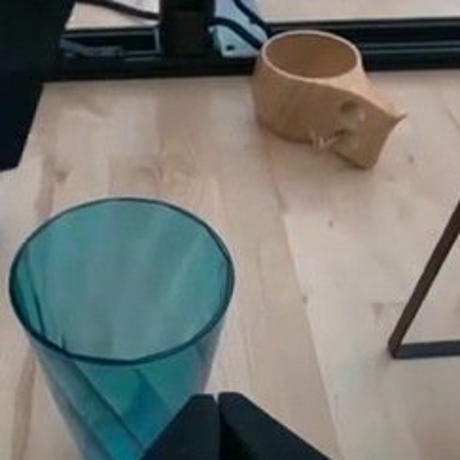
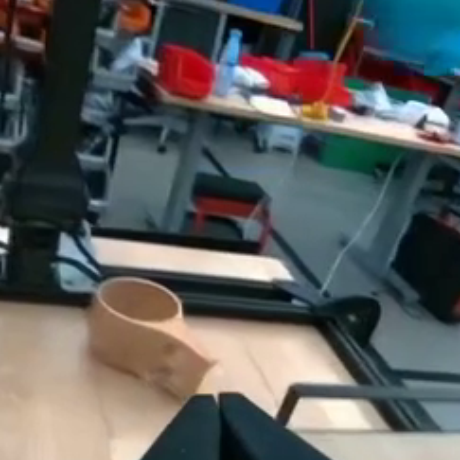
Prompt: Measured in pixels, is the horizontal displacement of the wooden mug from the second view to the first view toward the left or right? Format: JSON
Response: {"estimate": "right"}

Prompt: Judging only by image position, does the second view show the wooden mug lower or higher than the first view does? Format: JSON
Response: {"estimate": "lower"}

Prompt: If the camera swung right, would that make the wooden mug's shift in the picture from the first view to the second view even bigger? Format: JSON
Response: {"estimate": "yes"}

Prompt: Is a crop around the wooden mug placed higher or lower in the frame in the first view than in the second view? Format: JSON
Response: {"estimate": "higher"}

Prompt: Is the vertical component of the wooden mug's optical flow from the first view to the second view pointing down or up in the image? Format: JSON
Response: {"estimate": "down"}

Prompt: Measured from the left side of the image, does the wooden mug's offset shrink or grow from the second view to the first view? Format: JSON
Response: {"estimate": "grow"}

